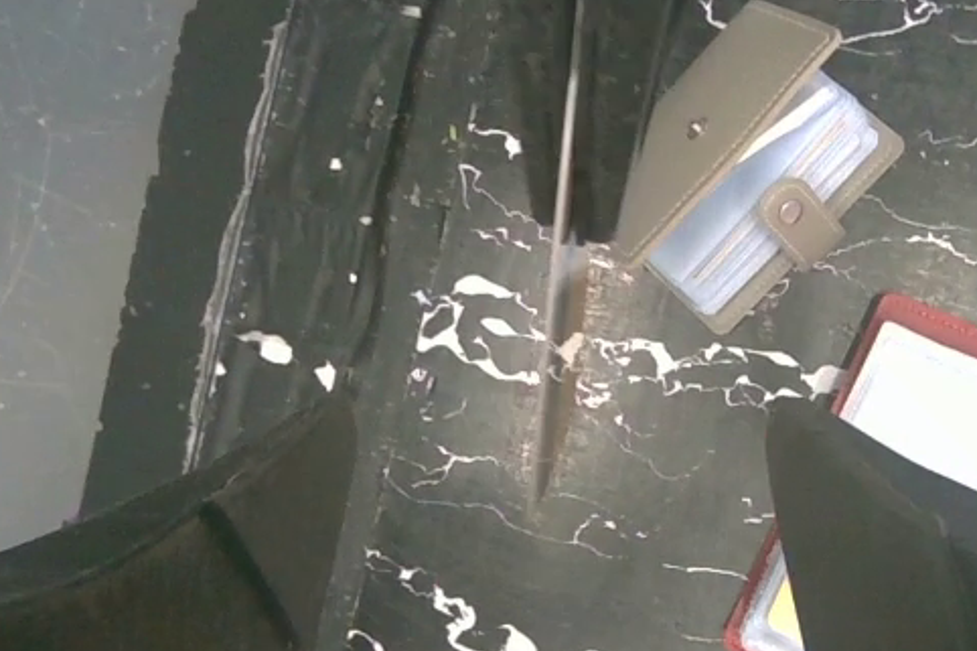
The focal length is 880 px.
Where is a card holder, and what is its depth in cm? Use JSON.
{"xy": [769, 149], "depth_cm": 32.0}
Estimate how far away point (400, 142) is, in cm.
39.9
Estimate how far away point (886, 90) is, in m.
0.344
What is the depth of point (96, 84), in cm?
43.5
